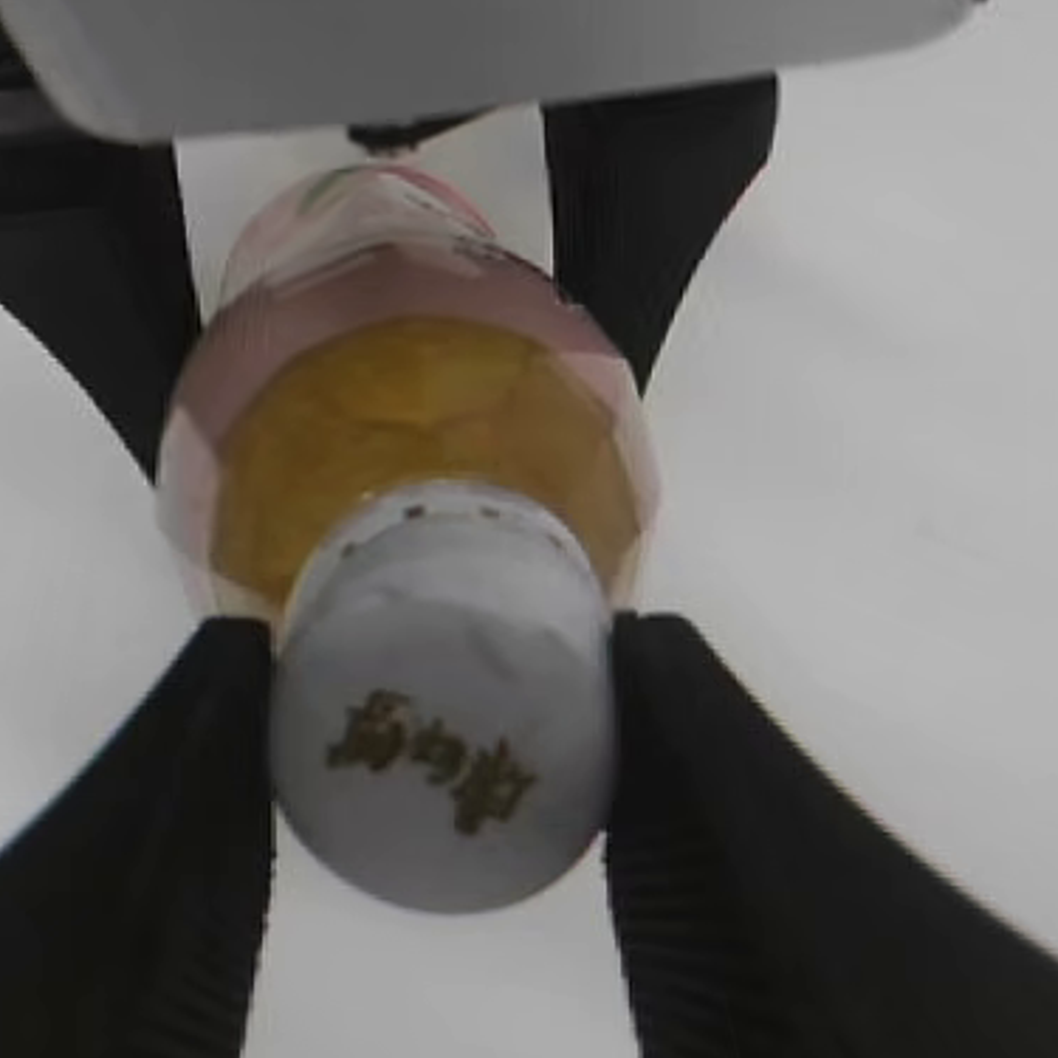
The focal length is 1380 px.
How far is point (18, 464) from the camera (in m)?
0.312
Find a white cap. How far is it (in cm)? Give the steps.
Pixel: (444, 723)
Edges: (275, 698), (610, 698)
Apparent size = 610 - 275 = 335 px
Actual size ~ 2.5 cm
Distance from the camera = focal length * actual size / apparent size = 1380 * 2.5 / 335 = 10.3 cm
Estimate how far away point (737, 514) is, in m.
0.375
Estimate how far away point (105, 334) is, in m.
0.177
